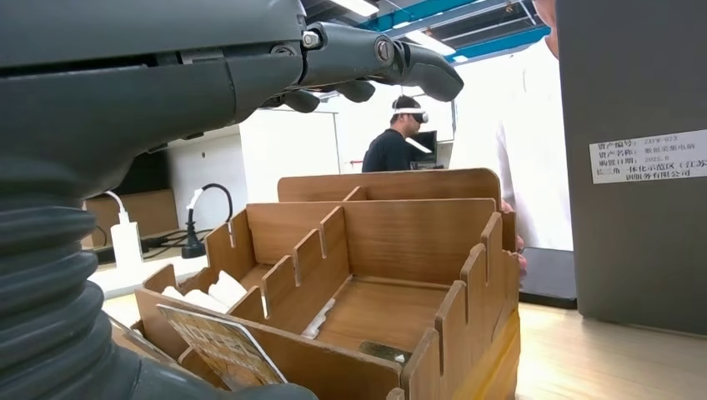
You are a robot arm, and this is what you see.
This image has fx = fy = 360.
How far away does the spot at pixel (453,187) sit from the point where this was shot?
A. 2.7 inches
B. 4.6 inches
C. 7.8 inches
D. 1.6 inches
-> C
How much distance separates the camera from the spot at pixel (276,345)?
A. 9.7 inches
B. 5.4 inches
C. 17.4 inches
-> B
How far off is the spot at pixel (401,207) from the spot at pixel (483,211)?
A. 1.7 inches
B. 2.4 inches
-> A
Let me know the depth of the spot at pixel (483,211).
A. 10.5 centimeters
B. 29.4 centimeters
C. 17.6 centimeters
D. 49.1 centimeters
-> C
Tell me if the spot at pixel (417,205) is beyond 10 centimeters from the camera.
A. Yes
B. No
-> A
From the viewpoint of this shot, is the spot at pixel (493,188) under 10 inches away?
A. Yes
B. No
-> A
